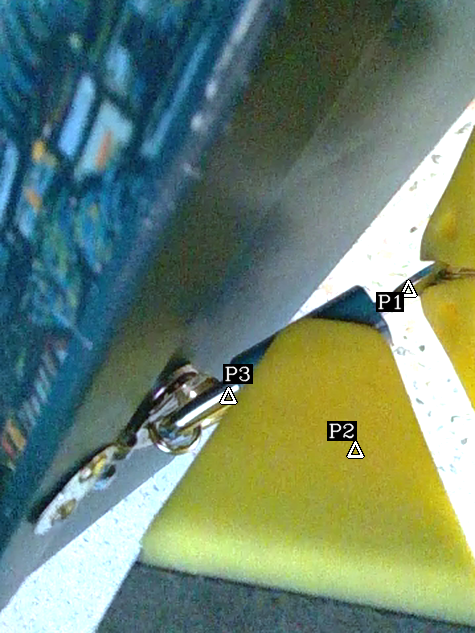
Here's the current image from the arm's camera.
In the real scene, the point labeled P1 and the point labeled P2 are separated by 3.9 centimeters, point to point.
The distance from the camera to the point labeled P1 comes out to 8.8 centimeters.
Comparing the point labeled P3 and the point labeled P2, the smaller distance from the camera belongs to the point labeled P2.
